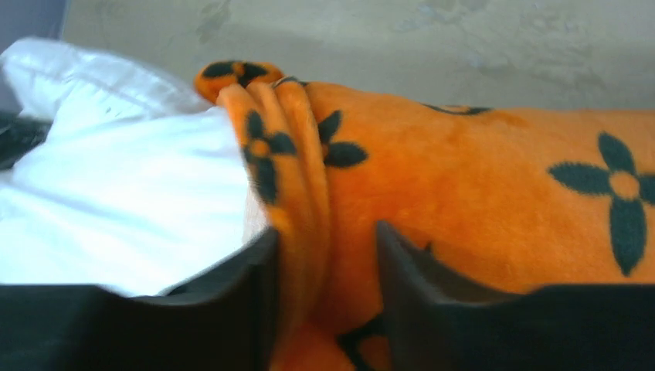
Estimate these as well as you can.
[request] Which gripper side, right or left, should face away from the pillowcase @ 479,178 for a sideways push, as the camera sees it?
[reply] left
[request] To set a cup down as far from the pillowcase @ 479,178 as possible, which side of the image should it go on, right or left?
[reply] left
